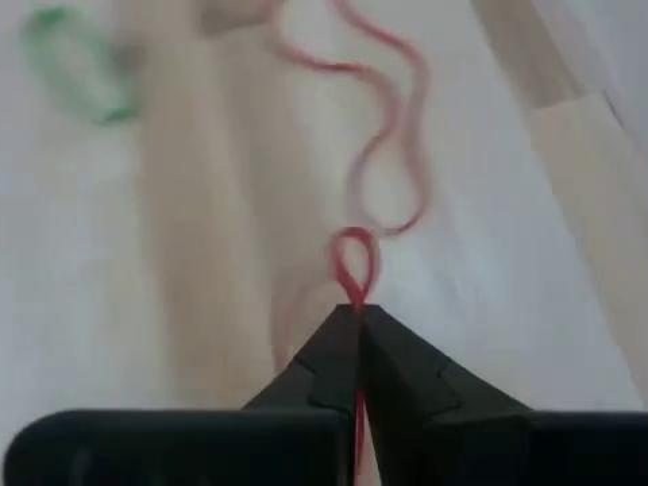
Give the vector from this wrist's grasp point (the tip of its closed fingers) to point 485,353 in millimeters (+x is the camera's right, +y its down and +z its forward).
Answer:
(54, 24, 62)

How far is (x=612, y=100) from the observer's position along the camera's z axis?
0.631ft

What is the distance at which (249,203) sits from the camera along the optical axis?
7.54 inches

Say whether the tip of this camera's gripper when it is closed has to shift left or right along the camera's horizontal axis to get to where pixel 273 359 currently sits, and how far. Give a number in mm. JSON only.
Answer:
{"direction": "left", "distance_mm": 29}

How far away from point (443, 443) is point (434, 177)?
0.488 ft

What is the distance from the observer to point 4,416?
0.579 feet

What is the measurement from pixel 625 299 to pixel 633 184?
0.160 feet

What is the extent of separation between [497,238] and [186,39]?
6.78 inches

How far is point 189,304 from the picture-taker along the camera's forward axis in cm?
18.3

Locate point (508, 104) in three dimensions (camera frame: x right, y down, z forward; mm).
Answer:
(81, -61, 195)

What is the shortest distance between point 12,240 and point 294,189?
0.130 metres

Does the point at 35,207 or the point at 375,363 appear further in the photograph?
the point at 35,207

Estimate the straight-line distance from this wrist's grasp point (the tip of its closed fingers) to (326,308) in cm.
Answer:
7.1

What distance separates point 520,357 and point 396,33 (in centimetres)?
15.3

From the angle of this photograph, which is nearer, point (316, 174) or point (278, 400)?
point (278, 400)

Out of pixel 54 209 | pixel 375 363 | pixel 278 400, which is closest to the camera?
pixel 278 400

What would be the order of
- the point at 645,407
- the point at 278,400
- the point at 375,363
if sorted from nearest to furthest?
the point at 278,400
the point at 375,363
the point at 645,407

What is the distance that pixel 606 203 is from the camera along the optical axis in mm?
182

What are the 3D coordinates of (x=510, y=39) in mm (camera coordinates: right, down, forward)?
(86, -93, 202)

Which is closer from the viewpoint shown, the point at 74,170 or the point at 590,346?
the point at 590,346

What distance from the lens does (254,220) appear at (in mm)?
190

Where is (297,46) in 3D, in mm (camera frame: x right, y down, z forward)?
(-13, -93, 208)

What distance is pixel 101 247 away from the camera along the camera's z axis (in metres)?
0.191

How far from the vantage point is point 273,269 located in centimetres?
18.4

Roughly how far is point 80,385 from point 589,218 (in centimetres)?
22.1

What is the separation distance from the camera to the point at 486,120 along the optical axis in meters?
0.194

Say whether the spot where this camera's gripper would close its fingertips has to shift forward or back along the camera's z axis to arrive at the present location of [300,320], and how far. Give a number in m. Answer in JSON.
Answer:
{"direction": "forward", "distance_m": 0.069}
